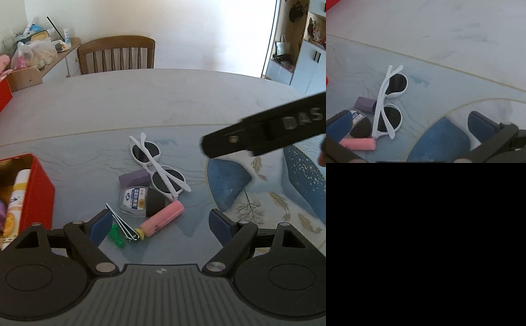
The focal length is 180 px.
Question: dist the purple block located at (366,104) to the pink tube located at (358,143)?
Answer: 6.4 cm

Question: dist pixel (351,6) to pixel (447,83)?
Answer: 43.2 cm

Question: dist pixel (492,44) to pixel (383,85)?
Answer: 20.8 cm

